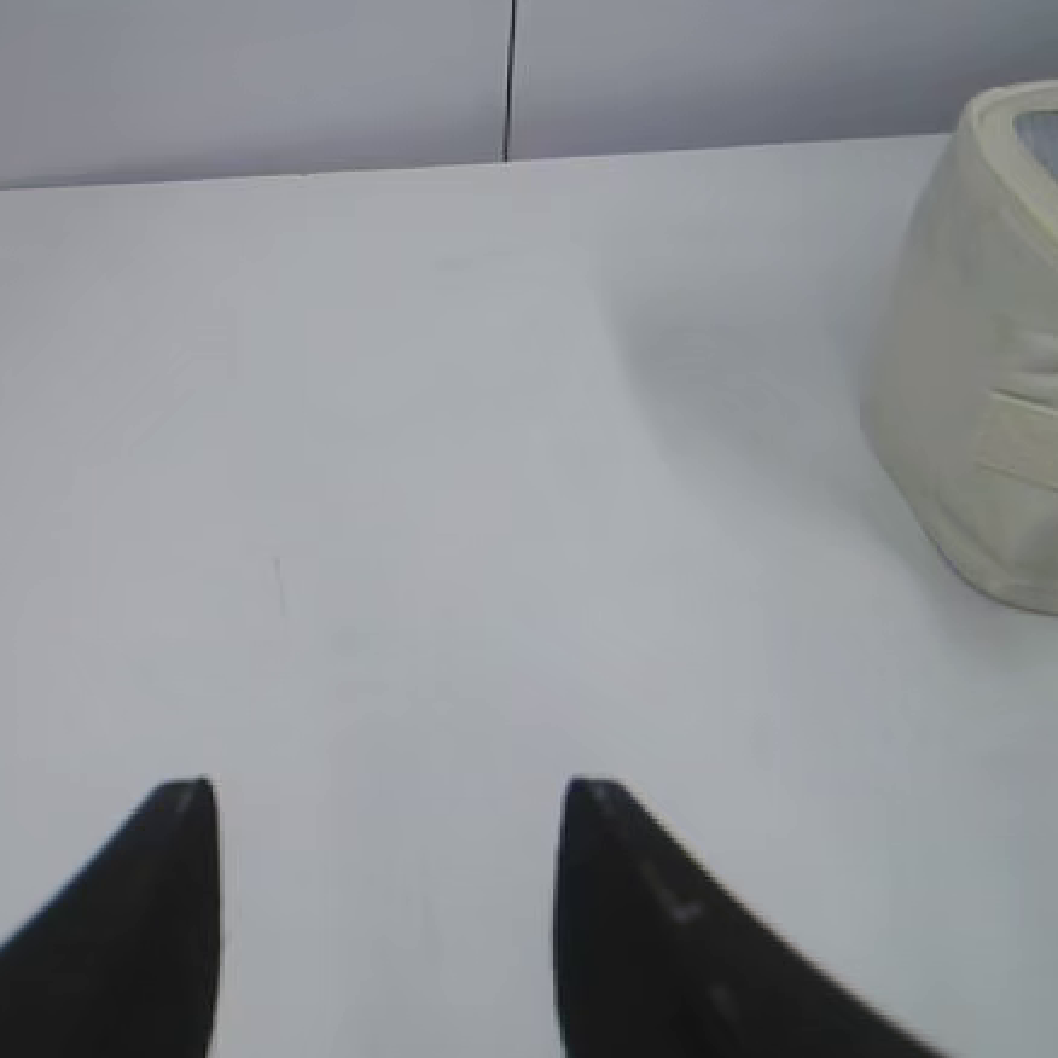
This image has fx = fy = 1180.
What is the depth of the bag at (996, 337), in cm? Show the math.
True span ≈ 18.5 cm
Edge pixels: (996, 88), (996, 600)
Span in pixels = 600 − 88 = 512 px
Distance = focal length × true span ÷ span in pixels = 1180 × 18.5 ÷ 512 = 42.6 cm
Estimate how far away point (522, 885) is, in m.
0.371
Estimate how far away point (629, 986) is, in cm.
9.2
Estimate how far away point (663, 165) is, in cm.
67.2
